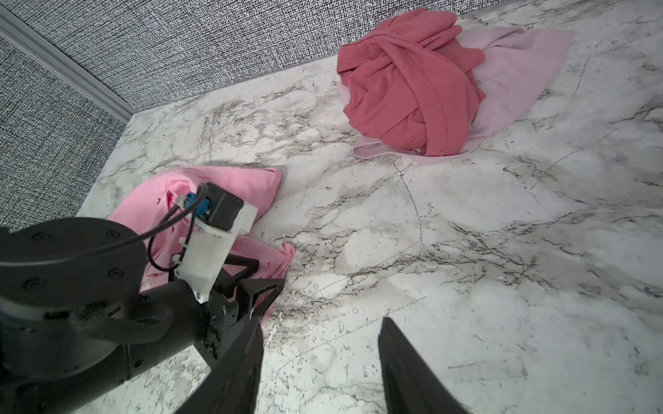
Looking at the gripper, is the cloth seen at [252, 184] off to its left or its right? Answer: left
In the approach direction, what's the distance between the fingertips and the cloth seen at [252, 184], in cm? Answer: 26.8 cm
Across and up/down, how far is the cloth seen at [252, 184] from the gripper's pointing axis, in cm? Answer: 10.4 cm to the left and 5.4 cm down
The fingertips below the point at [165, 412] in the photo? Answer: no
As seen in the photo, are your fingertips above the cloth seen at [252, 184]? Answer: no
